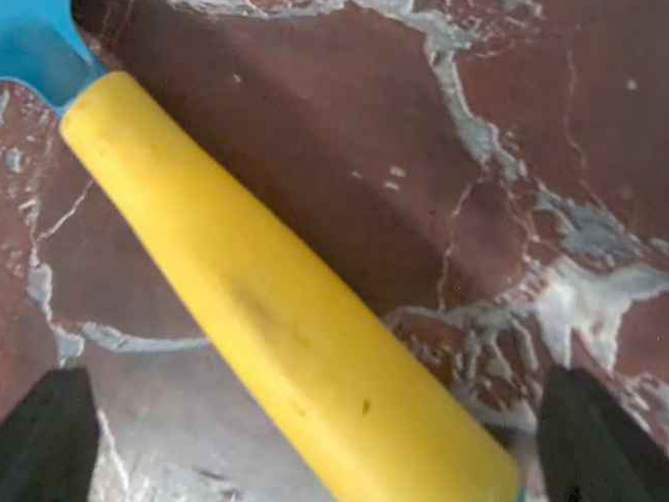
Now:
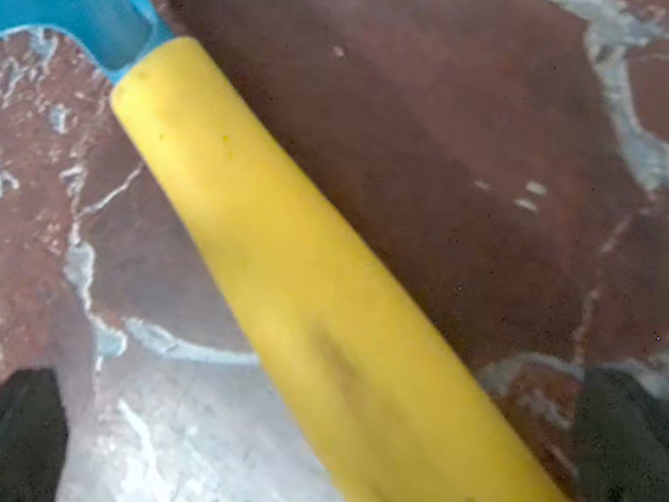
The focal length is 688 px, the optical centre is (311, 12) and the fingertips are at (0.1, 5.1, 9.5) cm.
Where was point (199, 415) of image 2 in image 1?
[148, 398]
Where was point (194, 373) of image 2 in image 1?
[142, 362]
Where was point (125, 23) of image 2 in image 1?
[68, 67]
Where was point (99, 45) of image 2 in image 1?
[47, 87]
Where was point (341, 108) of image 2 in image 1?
[242, 124]
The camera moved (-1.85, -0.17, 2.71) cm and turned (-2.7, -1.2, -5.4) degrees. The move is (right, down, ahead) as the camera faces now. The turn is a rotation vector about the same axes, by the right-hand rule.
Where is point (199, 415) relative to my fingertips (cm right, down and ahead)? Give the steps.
Same point in image 1: (148, 398)
Lens distortion: small
Without the rotation = (148, 398) rotated by (2.7, 1.2, 5.4) degrees = (134, 339)
Shift in y = 339 - 415 = -76 px
Pixels from centre = 339 - 12 = 327 px
Depth = (focal length · move down - pixels from centre · move ahead) / shift = (688 · (-0.17) - 327 · 2.71) / (-76) = (-116.96 - 886.17) / (-76) = -1003.13 / (-76) = 13.2 cm
Right of the camera ≈ -2.2 cm
Down from the camera ≈ 7.2 cm
From the fingertips = (right, down, depth) - fingertips = (-2.2, 7.2, 13.2) - (0.1, 5.1, 9.5) = (-2.3, 2.1, 3.7) cm
Is that point where the fingertips would close? no
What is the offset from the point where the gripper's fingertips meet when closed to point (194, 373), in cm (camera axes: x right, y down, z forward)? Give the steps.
Same point in image 1: (142, 362)
Lens distortion: small
Without the rotation = (142, 362) rotated by (2.7, 1.2, 5.4) degrees = (131, 304)
Shift in y = 304 - 373 = -69 px
Pixels from centre = 304 - 12 = 292 px
Depth = (focal length · move down - pixels from centre · move ahead) / shift = (688 · (-0.17) - 292 · 2.71) / (-69) = (-116.96 - 791.32) / (-69) = -908.28 / (-69) = 13.2 cm
Right of the camera ≈ -2.2 cm
Down from the camera ≈ 6.5 cm
From the fingertips = (right, down, depth) - fingertips = (-2.2, 6.5, 13.2) - (0.1, 5.1, 9.5) = (-2.3, 1.4, 3.7) cm
Is that point where the fingertips would close? no
